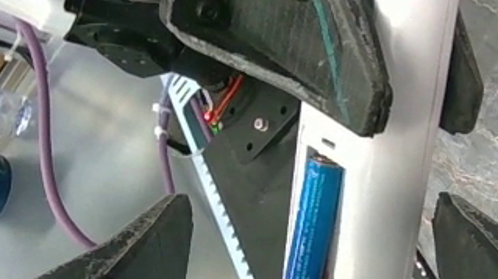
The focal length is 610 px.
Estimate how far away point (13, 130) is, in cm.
74.7
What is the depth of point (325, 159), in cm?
16.2
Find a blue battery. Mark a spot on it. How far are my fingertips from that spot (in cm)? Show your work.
Where the fingertips would meet: at (309, 206), depth ≈ 14.9 cm
Blue battery: at (323, 176), depth ≈ 15.9 cm
Ahead = object depth − fingertip depth = 15.9 − 14.9 = 1.0 cm
Right of the fingertips ≈ 0.4 cm
Down from the fingertips ≈ -0.7 cm
Distance = √(ahead² + right² + down²) = √(1.0² + 0.4² + (-0.7)²) = 1.3 cm
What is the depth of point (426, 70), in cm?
13.7
